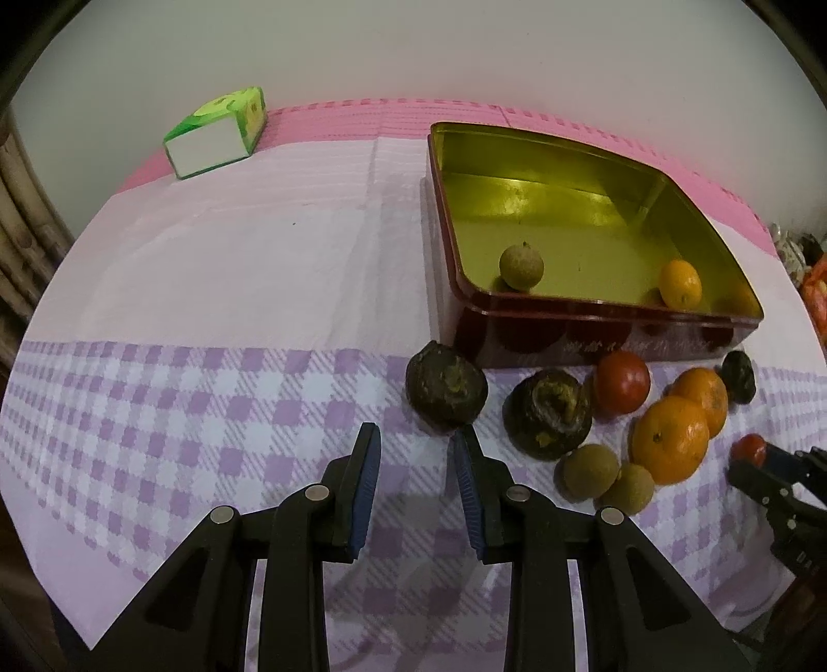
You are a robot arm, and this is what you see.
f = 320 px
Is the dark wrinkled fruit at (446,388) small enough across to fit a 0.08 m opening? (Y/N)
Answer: Y
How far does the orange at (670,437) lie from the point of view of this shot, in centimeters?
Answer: 10.0 cm.
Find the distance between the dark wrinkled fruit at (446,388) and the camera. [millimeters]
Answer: Roughly 121 mm from the viewpoint.
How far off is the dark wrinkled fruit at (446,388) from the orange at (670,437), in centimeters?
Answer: The distance is about 10.3 cm.
